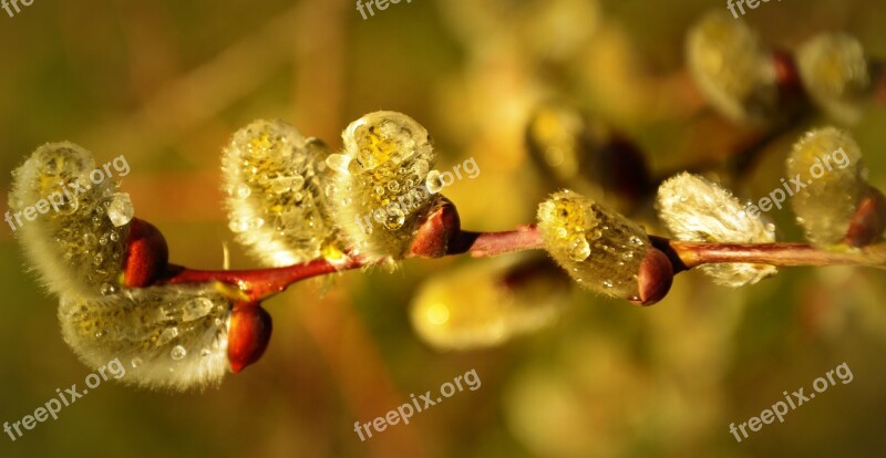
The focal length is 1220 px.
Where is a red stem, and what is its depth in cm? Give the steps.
Position in the image: (319, 266)
Edge pixels: (160, 282), (538, 239)
Size in the image = √((538 - 160)² + (282 - 239)²) = 380 px
True size ≈ 3.4 cm
Depth = focal length · true size / size in the image = 1220 · 3.4 / 380 = 10.9 cm
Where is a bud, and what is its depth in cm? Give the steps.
Position in the image: (154, 332)
Edge pixels: (61, 325), (227, 339)
Size in the image = √((227 - 61)² + (339 - 325)²) = 167 px
True size ≈ 1.5 cm
Depth = focal length · true size / size in the image = 1220 · 1.5 / 167 = 11.0 cm
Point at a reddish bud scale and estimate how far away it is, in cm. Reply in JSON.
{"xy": [247, 334], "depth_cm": 10.7}
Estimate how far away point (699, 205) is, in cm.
11.0
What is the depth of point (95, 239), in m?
0.102
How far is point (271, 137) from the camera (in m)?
0.104
